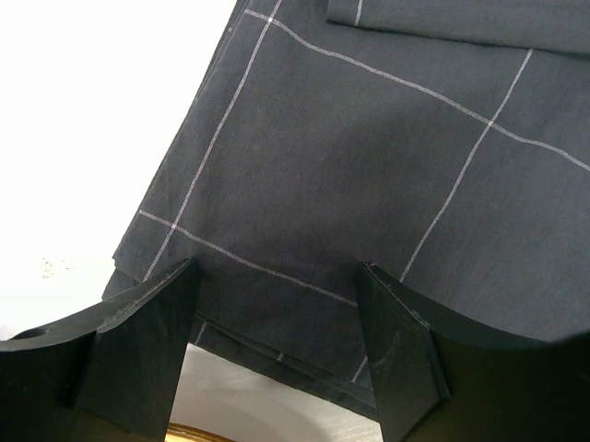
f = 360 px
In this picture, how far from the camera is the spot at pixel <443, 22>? approximately 136 mm
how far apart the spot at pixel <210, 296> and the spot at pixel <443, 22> approximately 140 mm
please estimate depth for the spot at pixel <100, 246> approximately 147 mm
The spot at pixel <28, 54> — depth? approximately 141 mm
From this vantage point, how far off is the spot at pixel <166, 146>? approximately 144 mm
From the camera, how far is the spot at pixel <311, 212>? approximately 143 mm
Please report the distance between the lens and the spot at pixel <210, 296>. approximately 145 mm
